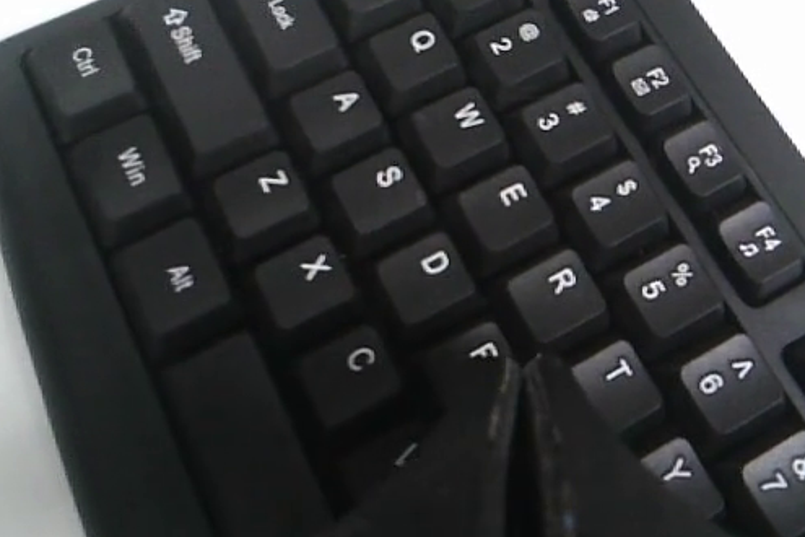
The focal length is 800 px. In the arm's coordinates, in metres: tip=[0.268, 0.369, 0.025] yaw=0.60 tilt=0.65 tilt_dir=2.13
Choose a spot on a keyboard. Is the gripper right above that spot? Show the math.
Keyboard: at (267, 231)
Going straight down, the gripper lands at: (513, 461)
Offset right in the picture ≈ -0.045 m
Offset up in the picture ≈ 0.039 m
Picture right, in the arm's axes = (cos(yaw), sin(yaw)) = (cos(0.60), sin(0.60)) = (0.825, 0.565)
Picture up, in the arm's axes = (-sin(yaw), cos(yaw)) = (-0.565, 0.825)
Move = offset right · picture right + offset up · picture up = -0.045 · (0.825, 0.565) + 0.039 · (-0.565, 0.825) = (-0.059, 0.007) m
Goal = tip + move = (0.268, 0.369) + (-0.059, 0.007) = (0.209, 0.376) m
Length of the move = √((-0.059)² + 0.007²) = 0.059 m
Lined up (within 0.02 m)? 0.059 ≥ 0.02, so no
